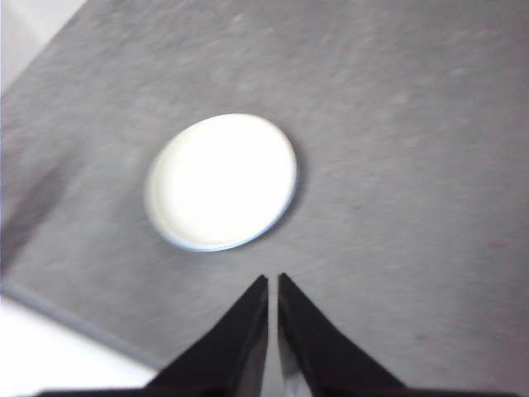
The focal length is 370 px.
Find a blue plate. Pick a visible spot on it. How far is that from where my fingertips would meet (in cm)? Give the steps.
Where the fingertips would meet: pixel (274, 286), depth ≈ 12.3 cm
Blue plate: pixel (198, 246), depth ≈ 47.0 cm
Forward = object depth − fingertip depth = 47.0 − 12.3 = 34.7 cm
Right of the fingertips ≈ -9.2 cm
Down from the fingertips ≈ 3.3 cm
Straight-line distance = √(forward² + right² + down²) = √(34.7² + (-9.2)² + 3.3²) = 36.1 cm
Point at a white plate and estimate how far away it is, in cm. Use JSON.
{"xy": [221, 180], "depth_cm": 52.7}
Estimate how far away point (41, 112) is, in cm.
69.9
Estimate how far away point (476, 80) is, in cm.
52.9
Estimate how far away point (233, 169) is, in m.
0.53
